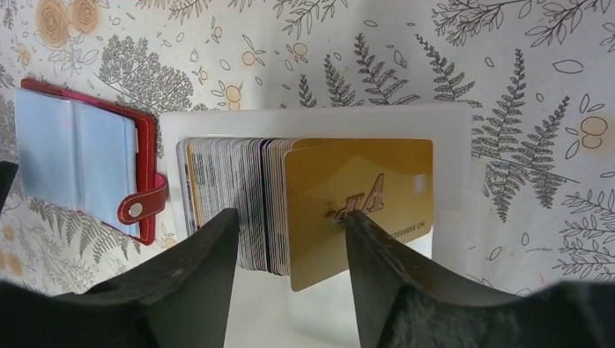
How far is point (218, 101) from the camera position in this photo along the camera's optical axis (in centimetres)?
23.9

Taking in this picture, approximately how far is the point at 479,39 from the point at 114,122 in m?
0.24

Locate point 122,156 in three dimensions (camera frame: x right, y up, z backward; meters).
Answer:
(-0.135, 0.013, -0.272)

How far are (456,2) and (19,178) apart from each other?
40.8 cm

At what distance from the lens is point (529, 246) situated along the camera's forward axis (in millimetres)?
182

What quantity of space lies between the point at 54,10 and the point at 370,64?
0.26 meters

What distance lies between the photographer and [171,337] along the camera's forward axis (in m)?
0.07

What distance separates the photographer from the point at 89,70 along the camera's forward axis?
283 mm

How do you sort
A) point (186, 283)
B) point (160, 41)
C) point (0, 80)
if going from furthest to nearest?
point (0, 80), point (160, 41), point (186, 283)

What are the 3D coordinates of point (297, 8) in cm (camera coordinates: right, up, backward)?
(-0.6, 8.8, -20.2)

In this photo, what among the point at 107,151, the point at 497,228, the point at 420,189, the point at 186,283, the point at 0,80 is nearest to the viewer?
the point at 186,283

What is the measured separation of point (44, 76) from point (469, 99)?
1.071ft

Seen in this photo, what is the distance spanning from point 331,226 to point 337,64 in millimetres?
95

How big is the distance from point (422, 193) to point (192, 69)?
0.534 feet

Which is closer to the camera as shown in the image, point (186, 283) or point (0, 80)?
point (186, 283)

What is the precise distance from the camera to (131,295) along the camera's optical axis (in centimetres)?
6.4

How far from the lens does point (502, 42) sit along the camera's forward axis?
16.6 cm

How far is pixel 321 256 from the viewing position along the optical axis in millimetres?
144

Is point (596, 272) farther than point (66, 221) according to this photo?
No

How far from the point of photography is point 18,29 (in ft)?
1.01

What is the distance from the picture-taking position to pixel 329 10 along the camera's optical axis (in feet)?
0.64

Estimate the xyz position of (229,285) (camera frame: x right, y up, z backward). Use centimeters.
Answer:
(-2.6, -3.7, -12.5)

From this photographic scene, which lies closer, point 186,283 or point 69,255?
point 186,283
